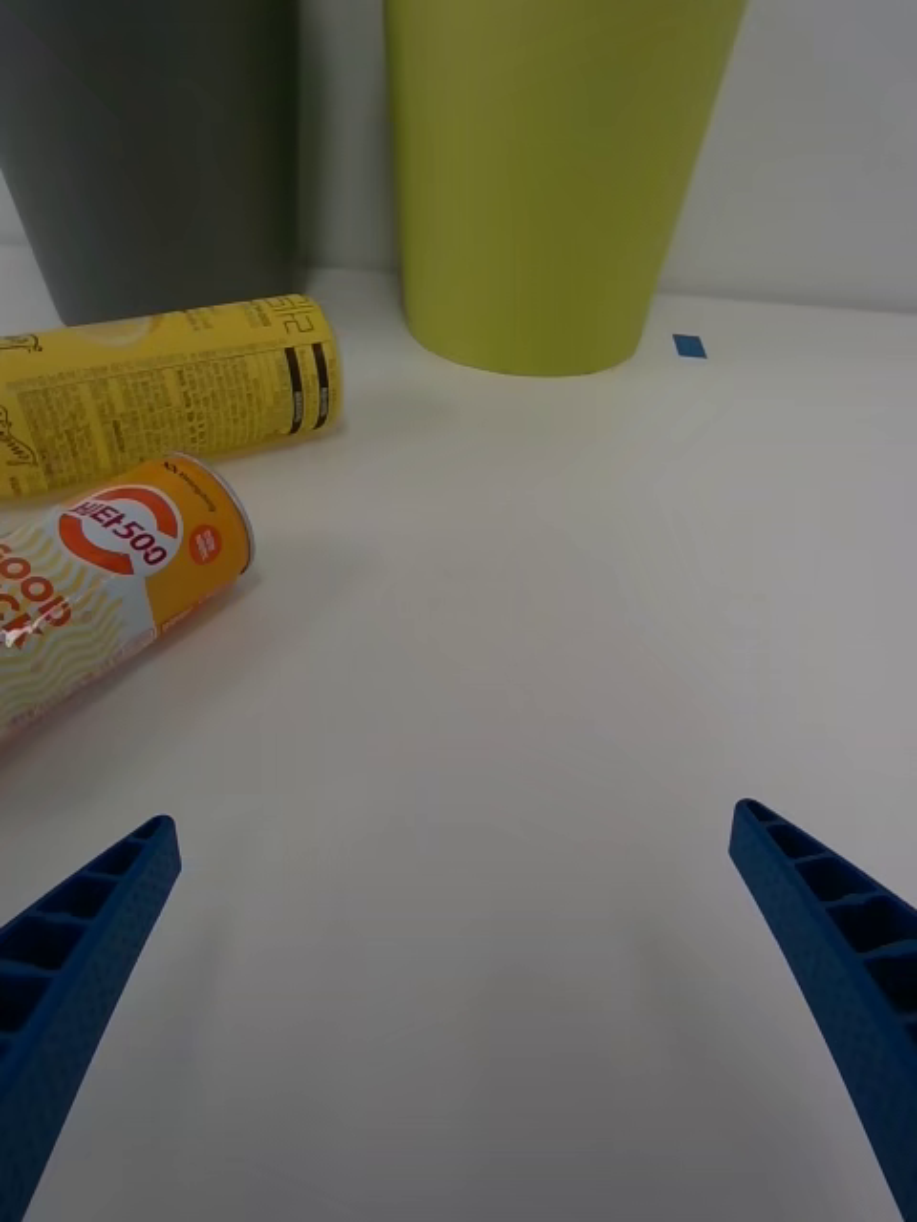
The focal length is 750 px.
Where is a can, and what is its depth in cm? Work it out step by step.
Location: (81, 592)
Edge pixels: (50, 513), (139, 649)
Apparent size = √((139 − 50)² + (649 − 513)²) = 163 px
True size ≈ 5.0 cm
Distance from the camera = focal length × true size ÷ apparent size = 750 × 5.0 ÷ 163 = 23.0 cm
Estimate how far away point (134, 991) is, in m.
0.180
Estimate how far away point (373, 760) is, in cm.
23.5
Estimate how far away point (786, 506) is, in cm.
36.1
